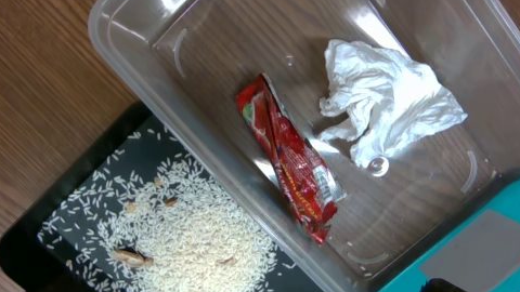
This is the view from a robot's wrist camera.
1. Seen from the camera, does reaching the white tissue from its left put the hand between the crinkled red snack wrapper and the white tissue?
yes
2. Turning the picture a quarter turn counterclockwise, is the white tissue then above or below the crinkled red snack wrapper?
above
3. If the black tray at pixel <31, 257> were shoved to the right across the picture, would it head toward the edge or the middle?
the middle
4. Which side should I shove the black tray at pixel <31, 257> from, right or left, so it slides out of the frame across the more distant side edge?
left
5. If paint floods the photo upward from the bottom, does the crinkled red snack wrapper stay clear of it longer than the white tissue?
no
